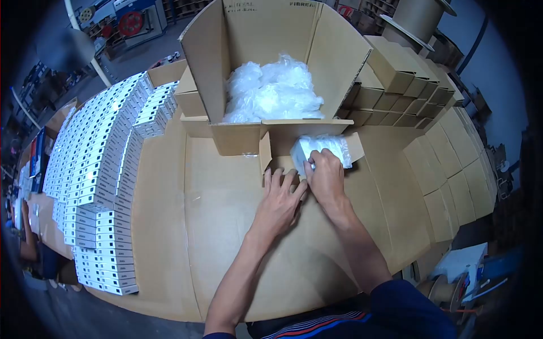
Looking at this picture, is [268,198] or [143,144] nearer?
[268,198]

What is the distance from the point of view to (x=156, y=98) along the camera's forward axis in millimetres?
487

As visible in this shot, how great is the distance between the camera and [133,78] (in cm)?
41.1

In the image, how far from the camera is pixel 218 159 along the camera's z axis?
1.656ft

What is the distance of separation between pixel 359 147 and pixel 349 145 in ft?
0.092

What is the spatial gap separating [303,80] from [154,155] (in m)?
0.569

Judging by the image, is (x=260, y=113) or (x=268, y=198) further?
(x=260, y=113)

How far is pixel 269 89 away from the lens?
1.464 ft

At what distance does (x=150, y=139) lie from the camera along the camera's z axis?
0.530 meters

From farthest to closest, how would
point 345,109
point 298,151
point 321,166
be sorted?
point 345,109 > point 298,151 > point 321,166

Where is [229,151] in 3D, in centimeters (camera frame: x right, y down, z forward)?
(-10.8, -5.1, 48.9)

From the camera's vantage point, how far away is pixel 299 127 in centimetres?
39.9

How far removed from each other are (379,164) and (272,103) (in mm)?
506

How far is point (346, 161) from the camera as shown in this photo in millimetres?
417

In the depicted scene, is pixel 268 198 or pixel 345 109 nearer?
pixel 268 198

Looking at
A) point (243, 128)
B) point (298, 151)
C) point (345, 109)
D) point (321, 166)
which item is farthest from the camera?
point (345, 109)

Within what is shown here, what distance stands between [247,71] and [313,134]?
0.897ft

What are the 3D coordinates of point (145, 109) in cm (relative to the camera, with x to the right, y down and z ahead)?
(-42.1, -20.7, 46.7)

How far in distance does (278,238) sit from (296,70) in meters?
0.537

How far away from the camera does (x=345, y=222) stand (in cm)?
30.4

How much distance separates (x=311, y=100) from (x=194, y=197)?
0.425m

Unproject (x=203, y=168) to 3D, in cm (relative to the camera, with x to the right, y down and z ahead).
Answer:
(-18.8, -0.5, 49.3)

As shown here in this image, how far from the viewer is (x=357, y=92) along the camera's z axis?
43.4cm
